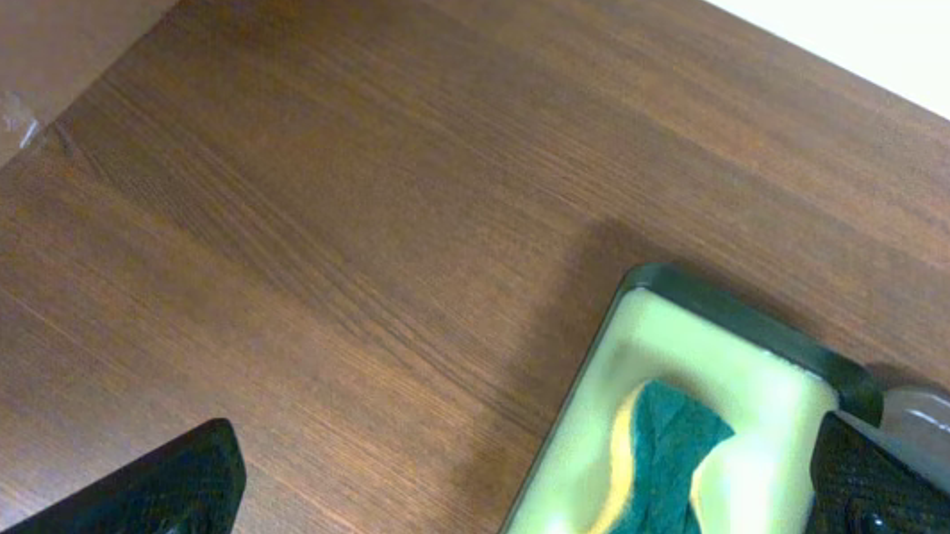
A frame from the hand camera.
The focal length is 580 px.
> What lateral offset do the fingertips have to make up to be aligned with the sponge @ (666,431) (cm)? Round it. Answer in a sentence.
To line the gripper up with the sponge @ (666,431), it needs to move 9 centimeters to the right.
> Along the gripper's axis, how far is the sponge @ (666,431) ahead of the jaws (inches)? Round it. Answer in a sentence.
The approach-axis offset between the TCP and the sponge @ (666,431) is 8 inches.
